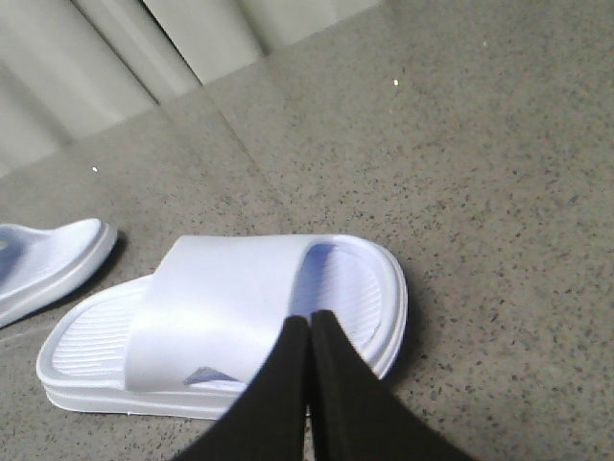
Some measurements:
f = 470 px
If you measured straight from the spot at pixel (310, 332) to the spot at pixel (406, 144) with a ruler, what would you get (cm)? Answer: 24.3
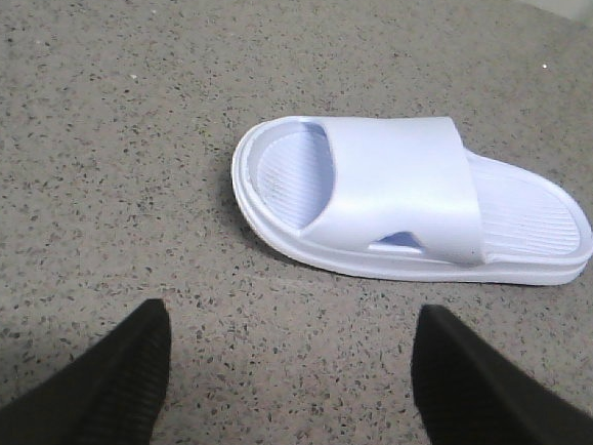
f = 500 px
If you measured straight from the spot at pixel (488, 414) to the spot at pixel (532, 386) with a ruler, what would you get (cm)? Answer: 0.9
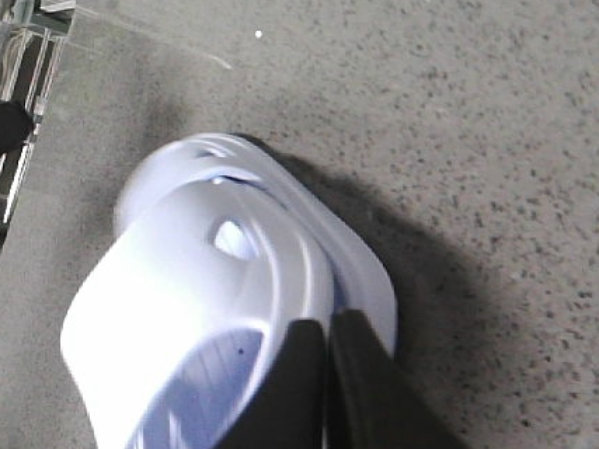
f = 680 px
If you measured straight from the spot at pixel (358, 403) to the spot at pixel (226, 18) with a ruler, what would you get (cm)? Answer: 41.3
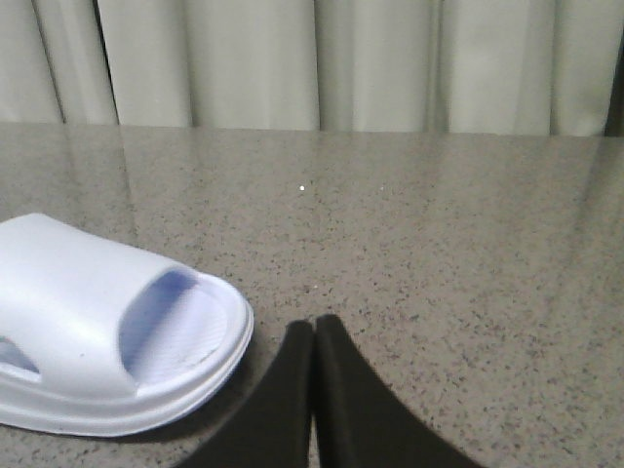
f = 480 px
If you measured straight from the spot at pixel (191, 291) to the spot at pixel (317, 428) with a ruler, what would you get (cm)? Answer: 16.4
